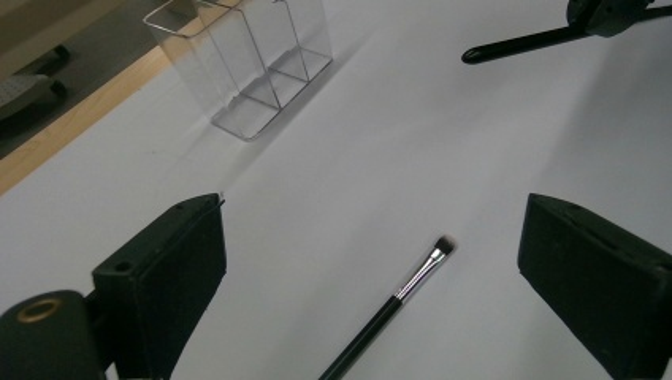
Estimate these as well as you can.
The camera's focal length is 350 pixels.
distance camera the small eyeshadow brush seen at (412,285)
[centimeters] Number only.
20.6
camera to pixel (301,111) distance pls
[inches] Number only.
12.2
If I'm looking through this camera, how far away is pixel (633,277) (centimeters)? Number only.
6.2
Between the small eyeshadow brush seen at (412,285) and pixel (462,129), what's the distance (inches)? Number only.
5.2
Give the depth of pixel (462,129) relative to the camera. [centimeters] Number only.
26.7
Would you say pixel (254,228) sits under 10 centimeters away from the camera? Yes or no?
no
